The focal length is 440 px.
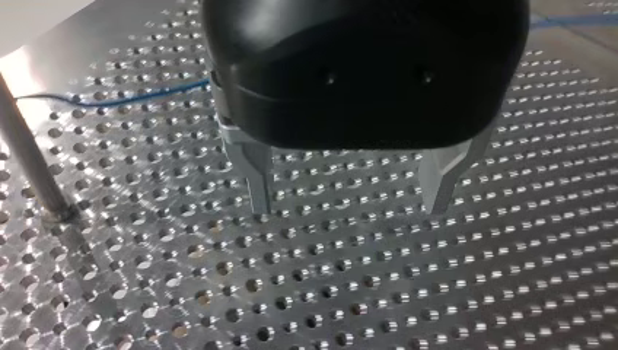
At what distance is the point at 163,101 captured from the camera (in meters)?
0.31

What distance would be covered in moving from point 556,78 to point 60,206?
0.42 metres

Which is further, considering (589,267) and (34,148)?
(589,267)

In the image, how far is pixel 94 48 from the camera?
1.071 ft

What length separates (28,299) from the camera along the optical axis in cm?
22.9

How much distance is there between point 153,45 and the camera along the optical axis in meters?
0.34

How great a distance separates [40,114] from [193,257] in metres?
0.14

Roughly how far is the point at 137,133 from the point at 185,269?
0.334 feet

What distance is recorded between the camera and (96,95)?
0.30 metres

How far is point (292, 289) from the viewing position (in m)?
0.26

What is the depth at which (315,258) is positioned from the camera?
273 mm

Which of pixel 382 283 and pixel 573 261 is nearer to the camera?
pixel 382 283

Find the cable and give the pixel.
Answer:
[143, 96]

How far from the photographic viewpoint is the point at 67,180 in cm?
26.6

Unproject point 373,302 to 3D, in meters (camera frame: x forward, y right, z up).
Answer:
(0.267, 0.036, -0.069)

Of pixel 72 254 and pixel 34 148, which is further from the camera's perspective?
pixel 72 254

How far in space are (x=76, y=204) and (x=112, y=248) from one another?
0.118 feet

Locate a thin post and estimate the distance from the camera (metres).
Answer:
(29, 162), 0.214 metres

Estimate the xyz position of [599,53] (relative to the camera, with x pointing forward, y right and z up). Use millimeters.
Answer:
(461, 297, 141)
